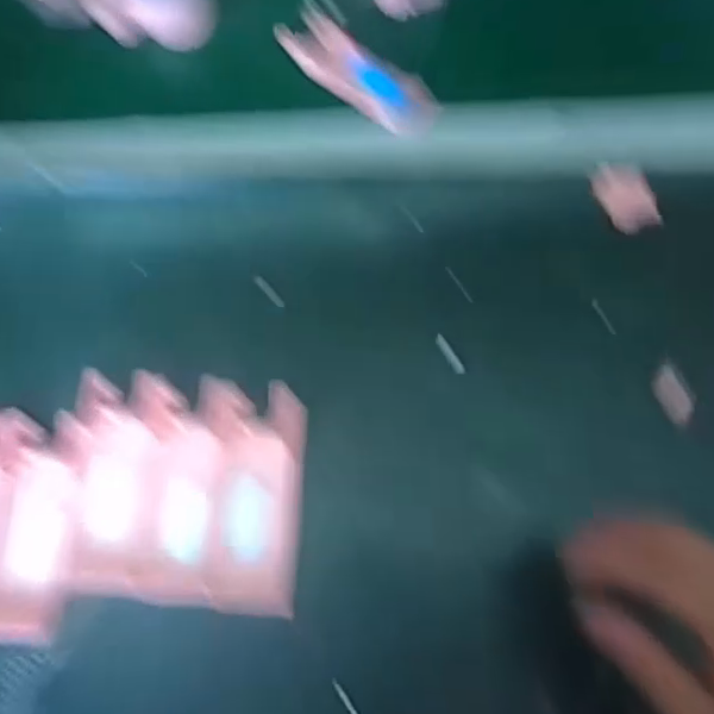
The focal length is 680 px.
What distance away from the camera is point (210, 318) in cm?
41.9

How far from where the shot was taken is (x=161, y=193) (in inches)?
16.95

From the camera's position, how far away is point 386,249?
0.43 metres

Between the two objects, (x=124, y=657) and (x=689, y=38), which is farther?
(x=689, y=38)

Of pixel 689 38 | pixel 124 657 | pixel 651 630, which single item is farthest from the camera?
pixel 689 38

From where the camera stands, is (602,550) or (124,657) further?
(124,657)

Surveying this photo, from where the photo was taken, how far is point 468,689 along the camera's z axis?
37.2 centimetres

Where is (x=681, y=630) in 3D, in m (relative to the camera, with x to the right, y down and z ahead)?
(0.116, 0.095, 0.276)

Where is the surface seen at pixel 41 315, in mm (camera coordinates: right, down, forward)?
(-203, -29, 421)

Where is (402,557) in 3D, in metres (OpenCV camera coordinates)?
(0.022, 0.101, 0.389)

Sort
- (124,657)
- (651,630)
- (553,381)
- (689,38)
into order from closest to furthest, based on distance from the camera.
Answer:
(651,630) < (124,657) < (553,381) < (689,38)

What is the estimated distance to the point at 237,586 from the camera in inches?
14.58

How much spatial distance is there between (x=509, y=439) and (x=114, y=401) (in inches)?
8.93

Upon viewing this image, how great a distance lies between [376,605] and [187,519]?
0.11 meters

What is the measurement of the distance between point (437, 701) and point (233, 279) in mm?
251

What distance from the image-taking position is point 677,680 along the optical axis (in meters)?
0.28

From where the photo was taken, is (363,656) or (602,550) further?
(363,656)

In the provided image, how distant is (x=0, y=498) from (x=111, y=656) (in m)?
0.10

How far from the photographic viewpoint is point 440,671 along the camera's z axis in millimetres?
375

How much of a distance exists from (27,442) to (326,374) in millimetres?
173

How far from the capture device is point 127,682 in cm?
36.0

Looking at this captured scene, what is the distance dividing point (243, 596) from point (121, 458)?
0.322 ft

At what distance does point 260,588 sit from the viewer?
371 millimetres
